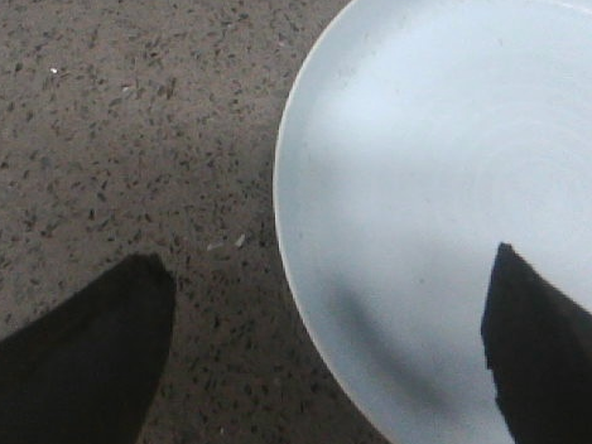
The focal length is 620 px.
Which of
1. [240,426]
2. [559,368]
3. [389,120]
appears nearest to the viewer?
[559,368]

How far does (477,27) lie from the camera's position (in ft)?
0.72

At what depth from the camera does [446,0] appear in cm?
21.4

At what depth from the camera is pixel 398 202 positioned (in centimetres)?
20.7

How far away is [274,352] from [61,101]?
10.9 centimetres

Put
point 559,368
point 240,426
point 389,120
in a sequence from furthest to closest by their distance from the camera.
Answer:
point 389,120, point 240,426, point 559,368

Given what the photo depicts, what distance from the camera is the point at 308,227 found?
19.2 centimetres

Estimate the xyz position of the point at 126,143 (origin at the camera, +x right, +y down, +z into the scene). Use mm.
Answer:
(-56, -26, 208)

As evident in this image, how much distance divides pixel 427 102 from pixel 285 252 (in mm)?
79

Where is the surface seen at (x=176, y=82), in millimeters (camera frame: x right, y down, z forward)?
(-42, -48, 214)

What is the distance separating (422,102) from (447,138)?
0.61 inches

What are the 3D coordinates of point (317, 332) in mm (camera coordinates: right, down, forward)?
(6, 31, 178)

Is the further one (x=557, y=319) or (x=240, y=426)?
(x=240, y=426)

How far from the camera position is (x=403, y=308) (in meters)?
0.20

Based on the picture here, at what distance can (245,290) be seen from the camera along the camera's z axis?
19.9 cm

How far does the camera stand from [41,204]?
0.664 feet

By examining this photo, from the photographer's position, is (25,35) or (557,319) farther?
(25,35)

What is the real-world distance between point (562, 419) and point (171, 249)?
5.41 inches

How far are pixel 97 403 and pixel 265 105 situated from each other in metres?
0.14

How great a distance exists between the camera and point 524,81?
220 millimetres

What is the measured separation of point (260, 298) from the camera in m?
0.20

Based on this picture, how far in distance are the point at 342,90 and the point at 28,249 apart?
11.1cm

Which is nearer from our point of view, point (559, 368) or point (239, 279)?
point (559, 368)
